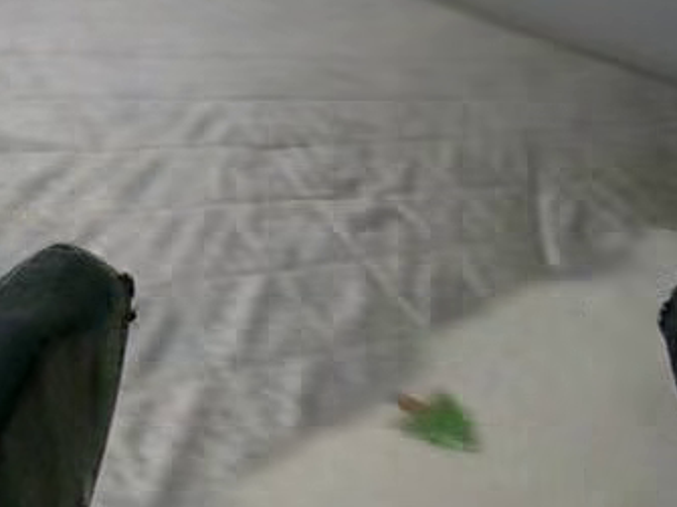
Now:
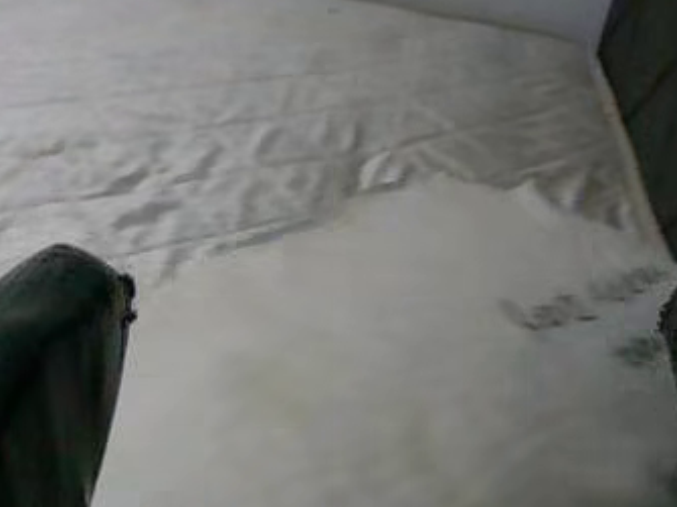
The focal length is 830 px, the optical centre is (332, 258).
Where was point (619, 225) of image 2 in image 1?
out of view
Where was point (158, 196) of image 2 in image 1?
[378, 204]
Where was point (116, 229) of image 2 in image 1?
[350, 232]
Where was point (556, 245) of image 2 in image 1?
out of view
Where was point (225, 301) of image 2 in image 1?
[585, 335]
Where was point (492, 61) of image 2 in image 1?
[631, 103]
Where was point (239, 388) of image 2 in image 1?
[640, 417]
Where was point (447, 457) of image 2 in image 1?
out of view
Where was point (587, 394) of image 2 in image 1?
out of view
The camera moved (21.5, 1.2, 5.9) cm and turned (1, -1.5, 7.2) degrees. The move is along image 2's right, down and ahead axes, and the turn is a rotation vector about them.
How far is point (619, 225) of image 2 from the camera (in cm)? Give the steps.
In image 1: out of view, so can't triangulate
Depth ≈ 82.9 cm
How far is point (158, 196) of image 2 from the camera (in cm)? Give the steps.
In image 1: (378, 204)
Lens distortion: small
Corrected for the turn = (378, 204) rotated by (-1, 1.5, -7.2) degrees = (393, 212)
Shift in x = 393 - 158 = 235 px
Pixels from centre = 393 - 332 = 61 px
Depth = (focal length · move right - pixels from centre · move ahead) / shift = (830 · 21.5 - 61 · 5.9) / 235 = (17845 - 359.9) / 235 = 17485.1 / 235 = 74.4 cm
